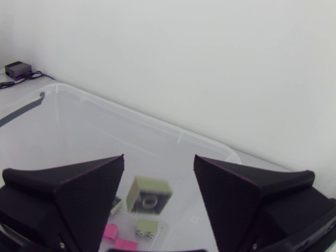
### Can you tell me which is farther away, pixel (211, 82) or pixel (234, 230)?
a) pixel (211, 82)
b) pixel (234, 230)
a

### Figure out whether pixel (181, 224) or pixel (115, 230) is nearer the camera.
a) pixel (181, 224)
b) pixel (115, 230)
b

### Say which is nearer to the lens: pixel (55, 113) or pixel (161, 52).
a) pixel (55, 113)
b) pixel (161, 52)
a

### What distance is pixel (50, 77) from the camera at?
a) 1132 millimetres
b) 2117 millimetres
c) 606 millimetres
c

### Could you tell me how far apart pixel (161, 52) and pixel (234, 230) really are?
a) 901 millimetres
b) 438 millimetres
b

